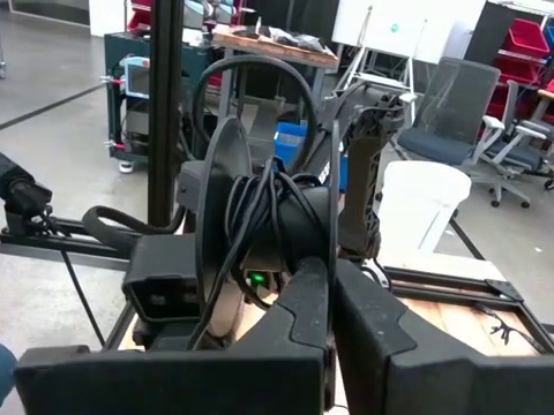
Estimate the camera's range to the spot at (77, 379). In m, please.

About 0.04m

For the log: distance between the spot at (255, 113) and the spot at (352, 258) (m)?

About 2.77m

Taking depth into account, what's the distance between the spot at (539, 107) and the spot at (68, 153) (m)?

About 4.21m

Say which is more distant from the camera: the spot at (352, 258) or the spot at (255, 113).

The spot at (255, 113)

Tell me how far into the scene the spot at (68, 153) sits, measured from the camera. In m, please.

About 2.77m

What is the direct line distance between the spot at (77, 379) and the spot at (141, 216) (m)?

About 2.32m

